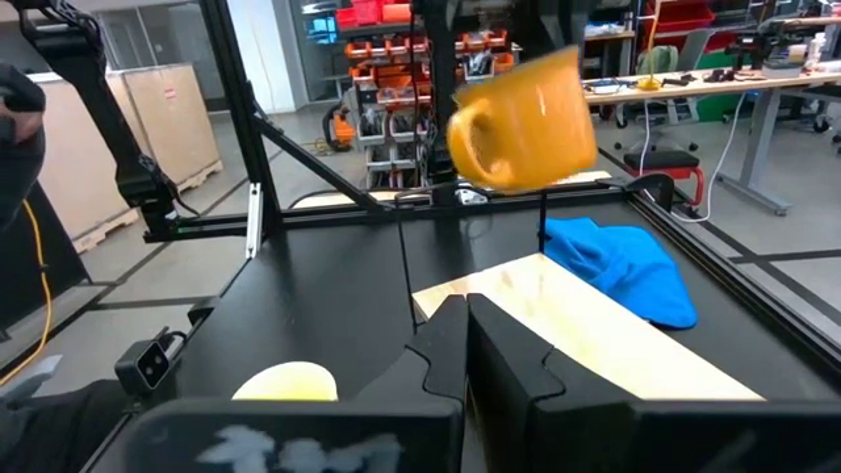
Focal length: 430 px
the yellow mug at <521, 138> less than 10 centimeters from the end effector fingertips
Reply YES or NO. NO
